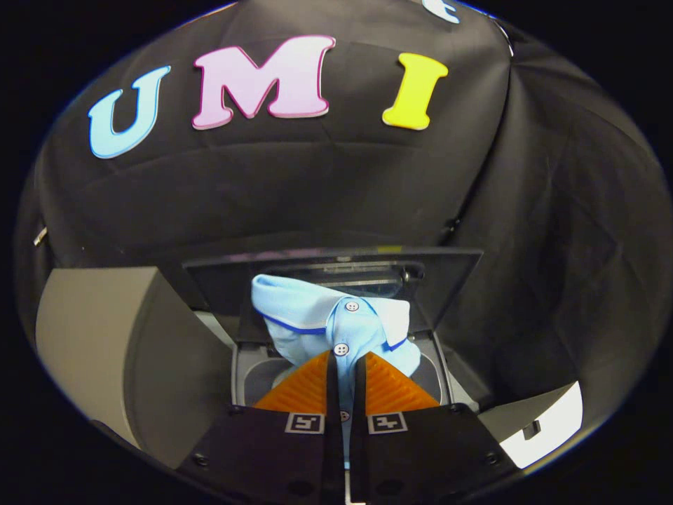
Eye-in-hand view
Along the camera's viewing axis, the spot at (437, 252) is 26 cm out.
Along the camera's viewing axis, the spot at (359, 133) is 55 cm out.
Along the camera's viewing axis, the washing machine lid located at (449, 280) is 30 cm out.
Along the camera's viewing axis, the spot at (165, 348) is 19 cm out.
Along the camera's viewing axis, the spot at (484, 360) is 73 cm out.
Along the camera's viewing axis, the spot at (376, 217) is 76 cm out.
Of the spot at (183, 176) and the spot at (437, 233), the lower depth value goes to the spot at (183, 176).
